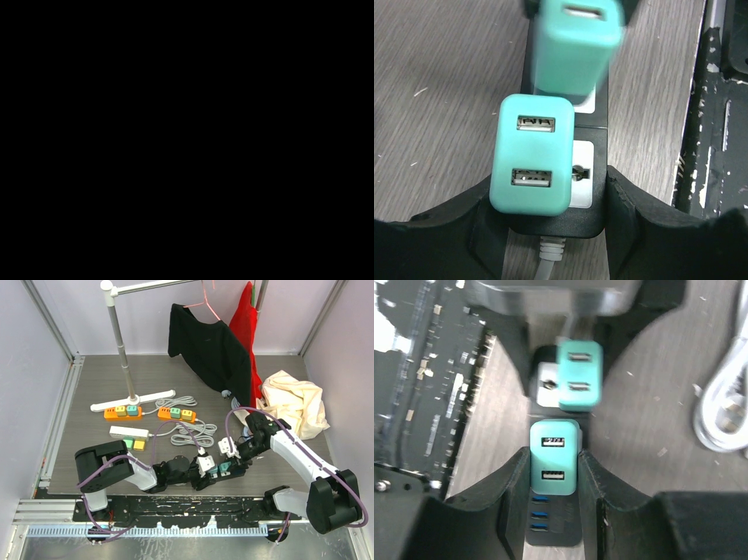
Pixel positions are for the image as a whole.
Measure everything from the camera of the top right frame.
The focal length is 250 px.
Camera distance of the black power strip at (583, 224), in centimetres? 11.7 cm
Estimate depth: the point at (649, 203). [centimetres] 8.8 cm
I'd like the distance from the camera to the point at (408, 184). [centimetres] 14.7 cm
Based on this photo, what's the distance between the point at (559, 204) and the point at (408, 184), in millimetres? 114 mm
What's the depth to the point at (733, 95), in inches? 7.1 in
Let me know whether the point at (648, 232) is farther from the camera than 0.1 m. No
